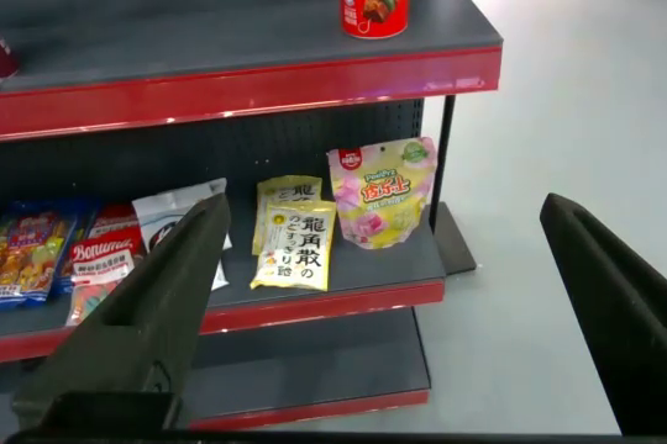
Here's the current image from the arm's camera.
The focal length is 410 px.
need width of the yellow packet at (294, 258)
[A] 12.2 centimeters [B] 37.5 centimeters [C] 17.7 centimeters [D] 25.7 centimeters

A

Which of the yellow packet at (294, 258) or the red can at (362, 25) is the shorter distance from the camera?
[A] the yellow packet [B] the red can

B

